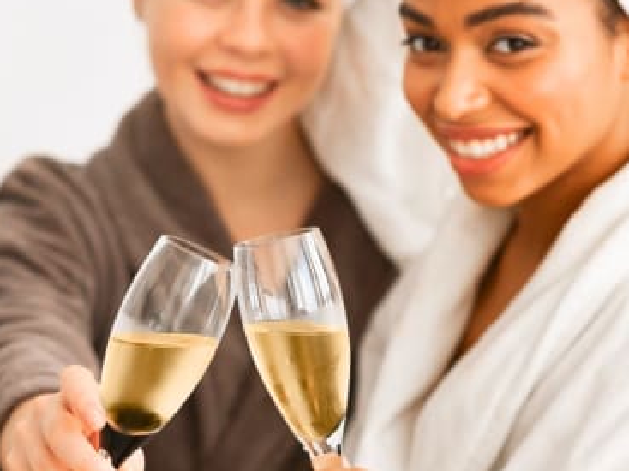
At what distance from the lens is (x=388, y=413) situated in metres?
2.10

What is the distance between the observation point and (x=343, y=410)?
5.25 ft

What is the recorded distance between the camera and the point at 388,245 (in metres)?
2.44

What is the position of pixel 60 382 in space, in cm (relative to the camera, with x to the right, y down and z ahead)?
(-24, 14, 168)

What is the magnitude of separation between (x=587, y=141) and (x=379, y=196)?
0.50m

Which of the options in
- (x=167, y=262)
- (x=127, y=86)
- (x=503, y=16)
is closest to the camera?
(x=167, y=262)

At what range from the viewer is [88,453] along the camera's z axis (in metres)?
1.59

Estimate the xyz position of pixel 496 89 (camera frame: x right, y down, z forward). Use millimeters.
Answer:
(195, -156, 1923)

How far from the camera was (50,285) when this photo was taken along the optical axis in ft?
7.22

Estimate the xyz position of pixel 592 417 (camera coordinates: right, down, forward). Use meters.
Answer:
(0.28, 0.19, 1.82)

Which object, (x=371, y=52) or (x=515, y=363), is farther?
(x=371, y=52)

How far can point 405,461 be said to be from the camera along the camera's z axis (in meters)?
2.09

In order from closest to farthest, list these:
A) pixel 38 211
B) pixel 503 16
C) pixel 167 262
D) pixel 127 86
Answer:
1. pixel 167 262
2. pixel 503 16
3. pixel 38 211
4. pixel 127 86

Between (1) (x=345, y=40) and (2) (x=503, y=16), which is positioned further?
(1) (x=345, y=40)

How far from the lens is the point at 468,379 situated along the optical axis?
198 cm

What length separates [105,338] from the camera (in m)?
2.30

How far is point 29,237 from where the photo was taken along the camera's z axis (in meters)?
2.25

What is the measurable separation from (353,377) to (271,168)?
31 cm

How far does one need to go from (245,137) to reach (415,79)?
0.38 m

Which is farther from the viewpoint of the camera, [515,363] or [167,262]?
[515,363]

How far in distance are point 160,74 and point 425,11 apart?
514 mm

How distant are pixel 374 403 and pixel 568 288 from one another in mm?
314

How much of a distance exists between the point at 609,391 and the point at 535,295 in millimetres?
172
